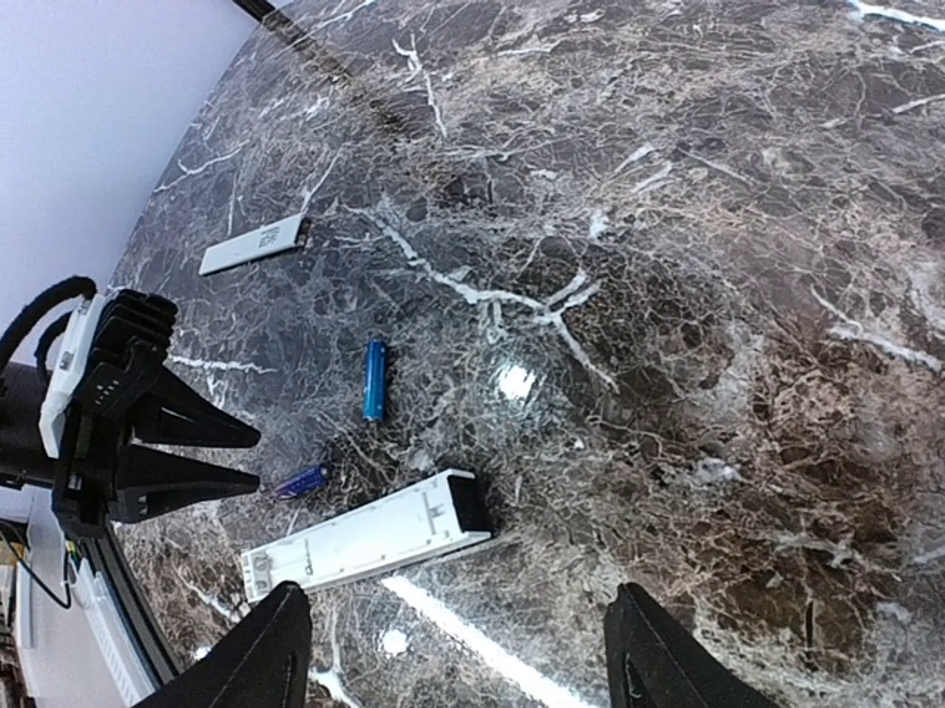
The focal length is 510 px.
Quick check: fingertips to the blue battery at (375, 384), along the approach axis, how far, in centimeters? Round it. approx. 16 centimeters
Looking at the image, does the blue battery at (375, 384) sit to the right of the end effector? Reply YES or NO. NO
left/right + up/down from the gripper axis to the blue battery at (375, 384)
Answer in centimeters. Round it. 4 centimeters to the left; 4 centimeters down
